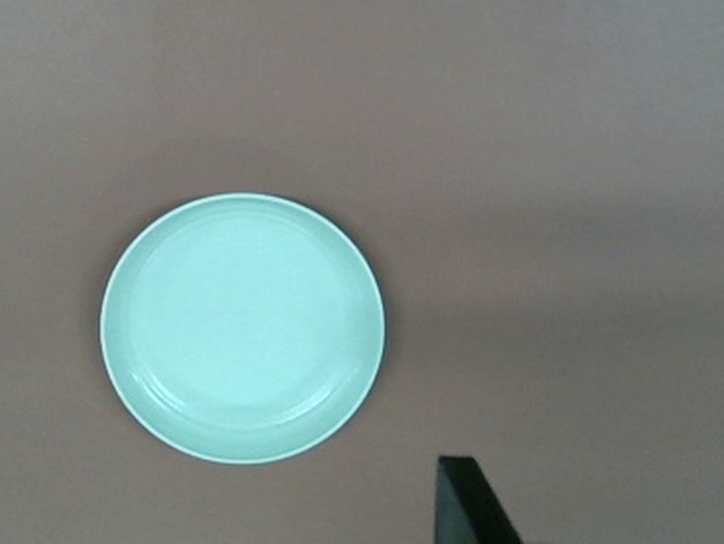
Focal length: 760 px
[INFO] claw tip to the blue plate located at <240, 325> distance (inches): 15.3
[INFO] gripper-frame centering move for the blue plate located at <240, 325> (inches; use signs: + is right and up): -0.3, -3.1
